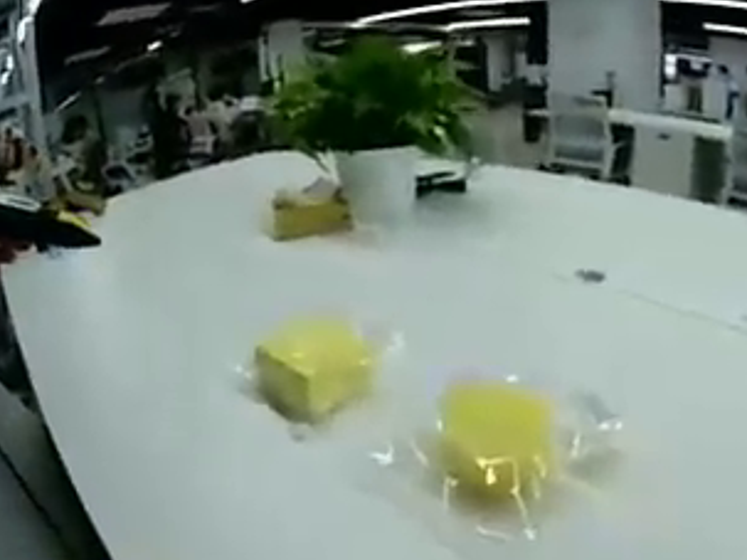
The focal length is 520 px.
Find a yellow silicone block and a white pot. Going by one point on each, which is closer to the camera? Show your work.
Yellow silicone block: pixel (314, 363), depth ≈ 40.3 cm
White pot: pixel (373, 178), depth ≈ 84.6 cm
Comparison: 40.3 < 84.6
Answer: yellow silicone block
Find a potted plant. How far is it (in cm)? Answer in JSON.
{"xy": [380, 104], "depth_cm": 78.0}
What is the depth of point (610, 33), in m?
4.297
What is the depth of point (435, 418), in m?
0.404
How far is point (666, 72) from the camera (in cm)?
470.0
